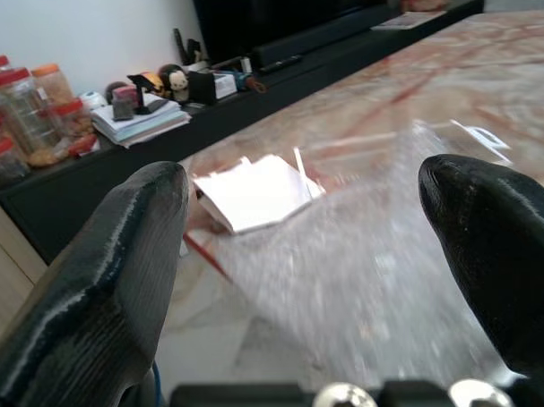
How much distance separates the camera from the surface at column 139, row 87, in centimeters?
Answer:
99.5 cm
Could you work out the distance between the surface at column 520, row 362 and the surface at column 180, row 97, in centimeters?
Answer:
120.4 cm
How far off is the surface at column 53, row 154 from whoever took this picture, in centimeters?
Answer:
92.8 cm
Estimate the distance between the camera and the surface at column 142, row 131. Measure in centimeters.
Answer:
95.9 cm
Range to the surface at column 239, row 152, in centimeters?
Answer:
47.4 cm
